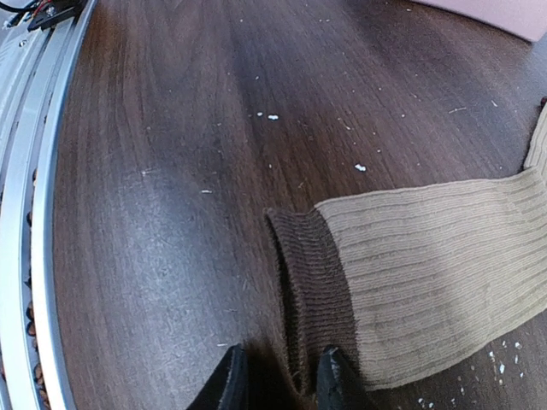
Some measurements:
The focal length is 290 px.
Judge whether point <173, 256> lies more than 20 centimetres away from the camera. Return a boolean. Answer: False
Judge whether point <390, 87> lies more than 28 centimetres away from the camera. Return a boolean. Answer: False
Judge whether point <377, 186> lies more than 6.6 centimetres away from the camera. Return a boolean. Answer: True
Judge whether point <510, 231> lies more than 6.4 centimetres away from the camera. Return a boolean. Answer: True
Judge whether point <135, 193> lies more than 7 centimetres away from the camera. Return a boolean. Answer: True
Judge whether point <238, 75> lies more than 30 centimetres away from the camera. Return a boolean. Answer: False
